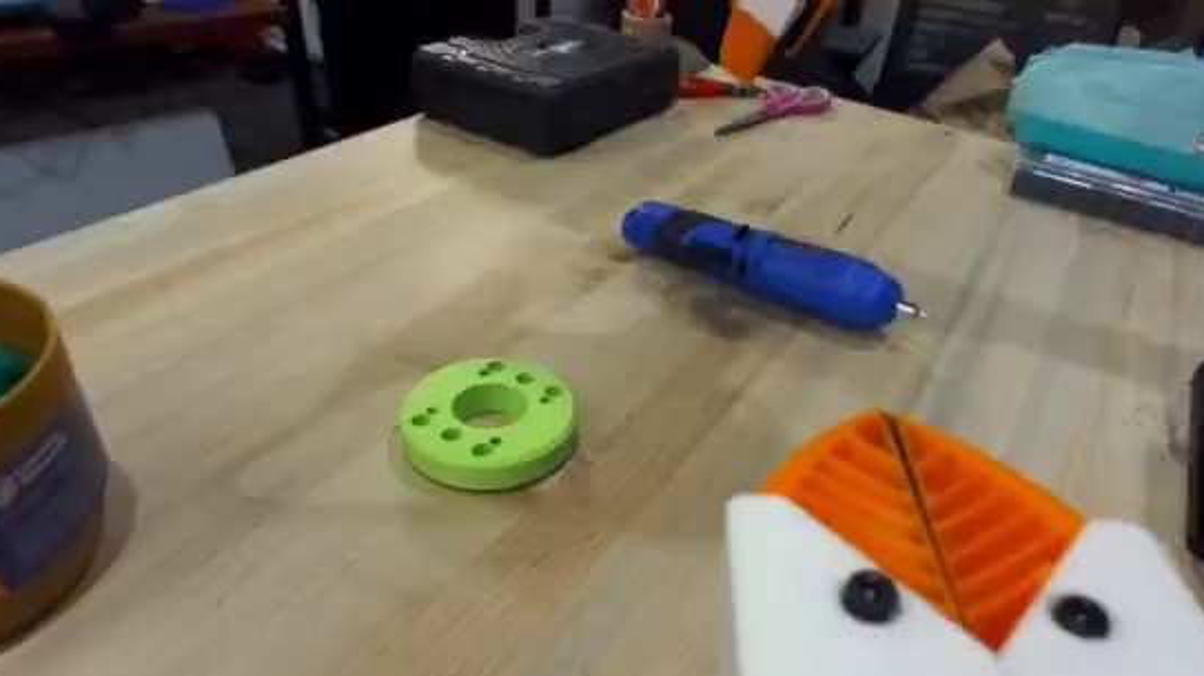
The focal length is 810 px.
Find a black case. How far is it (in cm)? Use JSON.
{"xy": [542, 80], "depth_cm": 70.2}
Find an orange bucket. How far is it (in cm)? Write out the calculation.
Location: (32, 488)
Opposite edges: (48, 306), (48, 612)
Span in the image = 612 − 306 = 306 px
Actual span ≈ 11.7 cm
Depth = focal length × actual span / span in the image = 810 × 11.7 / 306 = 31.0 cm
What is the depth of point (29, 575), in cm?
29.3
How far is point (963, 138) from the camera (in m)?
0.893
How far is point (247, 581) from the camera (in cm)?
33.5
